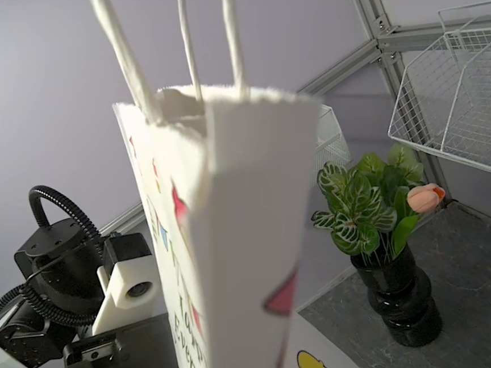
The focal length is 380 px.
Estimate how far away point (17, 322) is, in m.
0.37
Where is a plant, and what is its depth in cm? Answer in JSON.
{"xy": [372, 217], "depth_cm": 54.6}
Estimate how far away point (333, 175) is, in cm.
59.2
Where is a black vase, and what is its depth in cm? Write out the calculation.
Location: (399, 284)
Edges: (372, 307), (430, 283)
Span in pixels = √((430 - 372)² + (307 - 283)²) = 63 px
Actual span ≈ 9.9 cm
Distance from the camera = focal length · actual span / span in pixels = 380 · 9.9 / 63 = 59.7 cm
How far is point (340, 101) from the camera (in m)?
0.79
